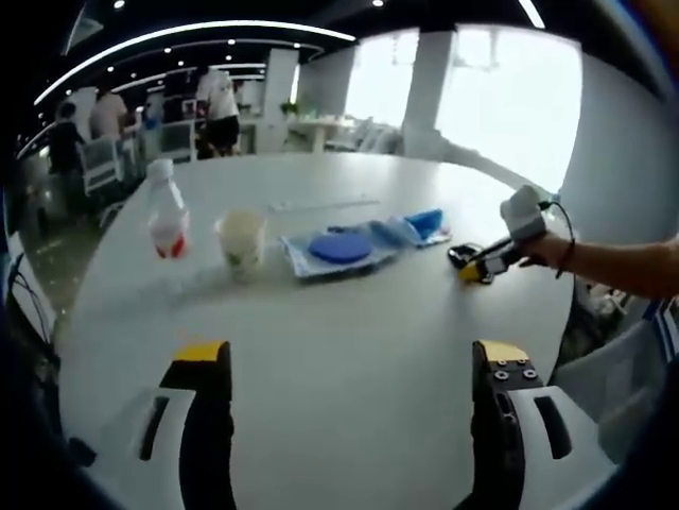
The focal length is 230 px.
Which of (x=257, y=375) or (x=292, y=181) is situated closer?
(x=257, y=375)

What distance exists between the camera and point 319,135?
3352 millimetres

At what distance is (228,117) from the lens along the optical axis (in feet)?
6.24

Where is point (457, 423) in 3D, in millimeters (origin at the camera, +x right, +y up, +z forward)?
(113, -180, 160)

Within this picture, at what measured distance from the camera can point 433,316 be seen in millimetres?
289

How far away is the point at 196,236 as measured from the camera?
0.35m

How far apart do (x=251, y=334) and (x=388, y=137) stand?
252.3cm

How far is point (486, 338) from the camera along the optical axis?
0.856 ft

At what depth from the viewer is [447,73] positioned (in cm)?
198.3

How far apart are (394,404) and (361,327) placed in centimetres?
10.2

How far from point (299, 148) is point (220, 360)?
4.28m

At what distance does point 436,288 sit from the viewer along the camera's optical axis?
13.37 inches

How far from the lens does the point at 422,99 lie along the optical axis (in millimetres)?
2423

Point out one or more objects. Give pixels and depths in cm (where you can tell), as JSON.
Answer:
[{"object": "blue pack", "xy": [423, 225], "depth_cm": 47.6}, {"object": "disc wrapper", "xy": [386, 238], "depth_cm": 41.3}, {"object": "water bottle", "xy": [168, 219]}, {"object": "cup", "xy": [241, 239], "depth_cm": 24.5}, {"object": "thin white strip", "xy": [319, 203], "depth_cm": 53.2}]

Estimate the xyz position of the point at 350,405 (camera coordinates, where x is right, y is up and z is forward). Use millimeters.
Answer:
(2, -148, 177)

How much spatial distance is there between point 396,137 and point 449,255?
232.0 cm

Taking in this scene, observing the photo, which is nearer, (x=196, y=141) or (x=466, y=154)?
(x=196, y=141)

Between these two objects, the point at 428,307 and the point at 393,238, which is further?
the point at 393,238
